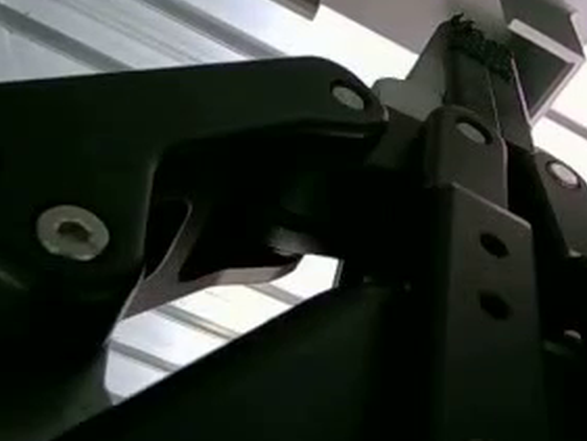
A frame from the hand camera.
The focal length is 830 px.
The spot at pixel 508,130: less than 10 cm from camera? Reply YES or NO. NO.
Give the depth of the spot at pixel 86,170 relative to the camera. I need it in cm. Approx. 8.6 cm.
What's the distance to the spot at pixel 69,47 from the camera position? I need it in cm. Approx. 35.4 cm.
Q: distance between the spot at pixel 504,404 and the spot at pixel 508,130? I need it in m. Approx. 0.071 m.
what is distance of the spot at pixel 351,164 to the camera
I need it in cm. Approx. 11.3 cm.
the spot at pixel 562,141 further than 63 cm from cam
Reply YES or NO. NO.
